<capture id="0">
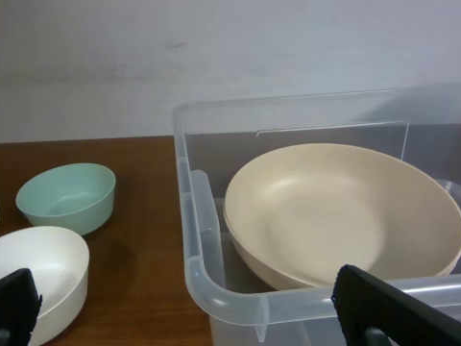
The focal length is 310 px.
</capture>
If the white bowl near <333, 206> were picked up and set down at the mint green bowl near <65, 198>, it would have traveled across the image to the left.
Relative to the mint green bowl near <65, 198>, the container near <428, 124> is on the right in the image.
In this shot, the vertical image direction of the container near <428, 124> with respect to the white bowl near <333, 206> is up.
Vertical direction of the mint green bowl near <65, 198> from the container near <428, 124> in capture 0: down
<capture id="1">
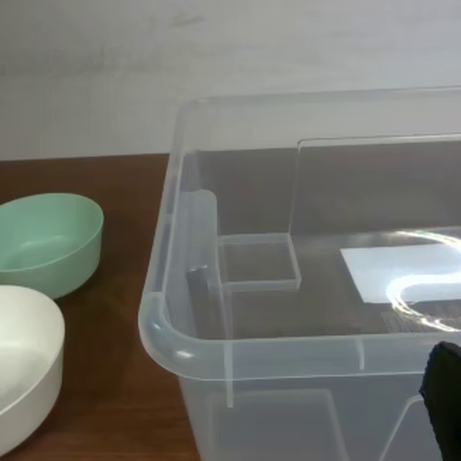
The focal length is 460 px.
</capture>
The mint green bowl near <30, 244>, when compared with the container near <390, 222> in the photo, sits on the left.
